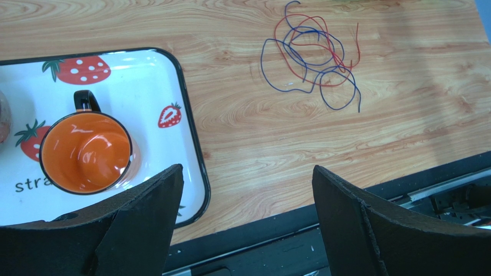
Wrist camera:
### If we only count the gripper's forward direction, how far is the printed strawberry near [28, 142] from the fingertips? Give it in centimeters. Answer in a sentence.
The printed strawberry near [28, 142] lies ahead of the gripper tips, along the gripper axis, by 11.9cm.

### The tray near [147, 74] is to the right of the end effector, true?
No.

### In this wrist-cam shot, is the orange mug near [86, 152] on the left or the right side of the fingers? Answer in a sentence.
The orange mug near [86, 152] is positioned to the gripper's left.

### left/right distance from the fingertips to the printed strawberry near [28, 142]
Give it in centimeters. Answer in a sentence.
The left/right gap between the gripper fingers and the printed strawberry near [28, 142] measures 28.7cm left.

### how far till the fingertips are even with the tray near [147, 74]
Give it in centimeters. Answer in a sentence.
Ignoring sideways offset, the tray near [147, 74] is ahead of the fingertips along the approach axis by 23.3cm.

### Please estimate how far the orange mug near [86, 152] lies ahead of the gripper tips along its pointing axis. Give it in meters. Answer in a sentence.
Counting only the direction the gripper points, the orange mug near [86, 152] is ahead of the jaw tips by 0.114m.

